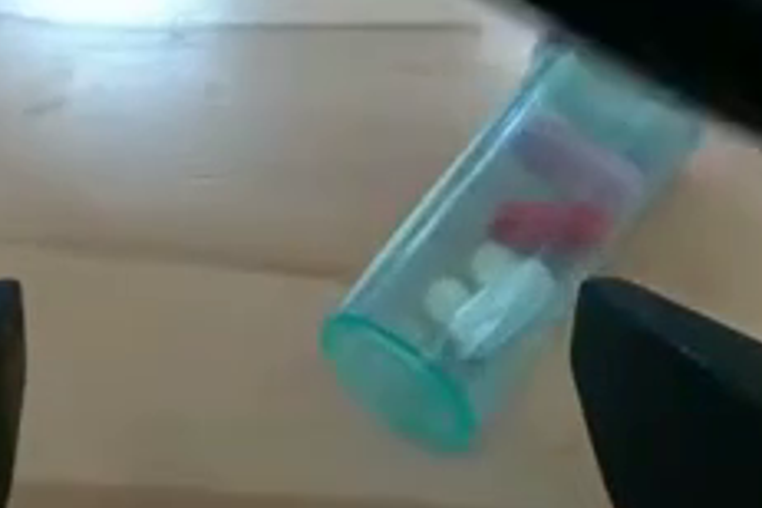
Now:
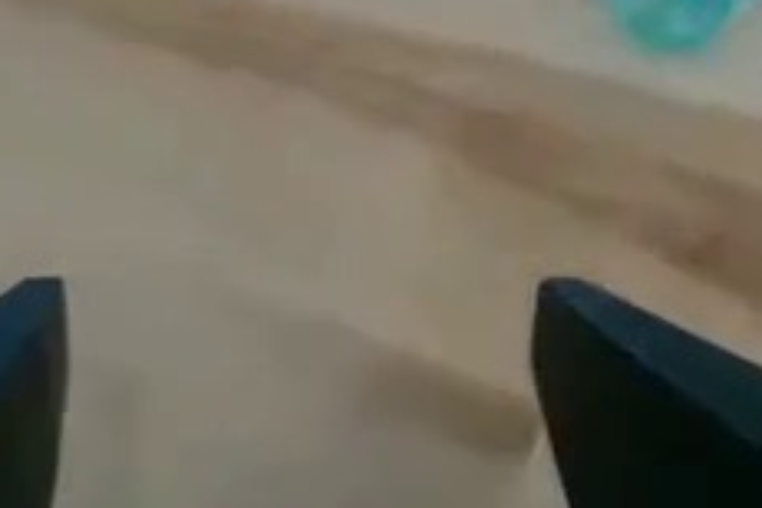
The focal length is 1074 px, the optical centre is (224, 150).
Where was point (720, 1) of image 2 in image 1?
[471, 386]
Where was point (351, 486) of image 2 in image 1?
out of view
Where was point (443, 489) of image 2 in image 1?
out of view
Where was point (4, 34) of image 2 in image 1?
out of view
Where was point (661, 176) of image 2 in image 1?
out of view
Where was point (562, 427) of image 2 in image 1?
on the gripper
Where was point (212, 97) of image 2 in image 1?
out of view
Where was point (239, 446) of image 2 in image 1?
out of view
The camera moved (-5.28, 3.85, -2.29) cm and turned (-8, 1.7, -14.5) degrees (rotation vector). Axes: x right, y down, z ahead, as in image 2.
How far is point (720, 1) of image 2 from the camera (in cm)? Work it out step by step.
Match in image 1: (471, 386)
Lens distortion: small
Without the rotation = (471, 386) rotated by (8, -1.7, 14.5) degrees = (386, 282)
Disparity in x = 386 - 720 = -334 px
Pixels from centre = 386 - 224 = 162 px
Depth = (focal length * move right - pixels from centre * move ahead) / disparity = (1074 * (-5.28) - 162 * (-2.29)) / (-334) = (-5670.72 - (-370.98)) / (-334) = -5299.74 / (-334) = 15.9 cm
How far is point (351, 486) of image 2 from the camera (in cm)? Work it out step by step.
Match in image 1: out of view, so can't triangulate
Depth by eye: about 12.6 cm
